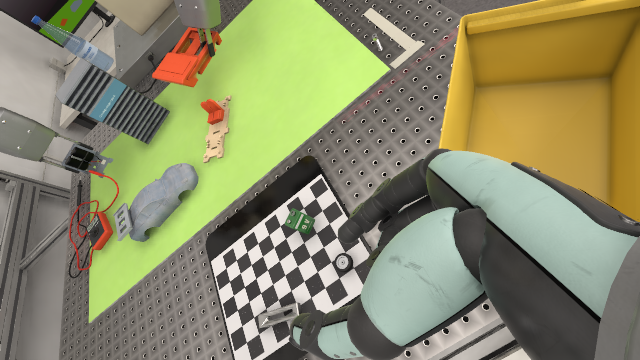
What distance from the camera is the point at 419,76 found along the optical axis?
47.1 centimetres

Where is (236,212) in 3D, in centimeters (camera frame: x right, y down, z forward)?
(-15.3, 6.0, 55.5)

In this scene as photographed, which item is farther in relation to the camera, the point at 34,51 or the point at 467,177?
the point at 34,51

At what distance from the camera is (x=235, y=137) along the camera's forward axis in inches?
25.00

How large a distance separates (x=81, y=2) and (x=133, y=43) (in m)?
1.107

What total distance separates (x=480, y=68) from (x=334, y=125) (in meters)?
0.230

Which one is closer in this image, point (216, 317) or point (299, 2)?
point (216, 317)

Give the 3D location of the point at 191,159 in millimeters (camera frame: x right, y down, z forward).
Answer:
(-291, -46, 685)

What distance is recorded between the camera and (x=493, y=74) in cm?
38.6

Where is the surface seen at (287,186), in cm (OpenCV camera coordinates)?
(-5.5, 1.1, 51.7)

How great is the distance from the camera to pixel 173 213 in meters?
0.646

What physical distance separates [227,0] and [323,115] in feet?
2.025

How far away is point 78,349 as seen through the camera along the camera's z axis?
0.648 meters

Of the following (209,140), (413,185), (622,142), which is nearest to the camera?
(413,185)

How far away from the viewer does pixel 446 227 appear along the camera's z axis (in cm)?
7.3

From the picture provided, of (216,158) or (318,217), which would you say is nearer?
(318,217)

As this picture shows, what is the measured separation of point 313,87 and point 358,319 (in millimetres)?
532

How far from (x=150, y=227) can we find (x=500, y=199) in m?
0.701

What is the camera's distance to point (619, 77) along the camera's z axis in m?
0.314

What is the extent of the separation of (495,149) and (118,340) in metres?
0.741

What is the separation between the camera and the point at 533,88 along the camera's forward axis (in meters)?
0.378

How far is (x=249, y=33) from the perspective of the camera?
2.483ft

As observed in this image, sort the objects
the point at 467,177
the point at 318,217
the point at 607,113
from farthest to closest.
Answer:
the point at 318,217
the point at 607,113
the point at 467,177
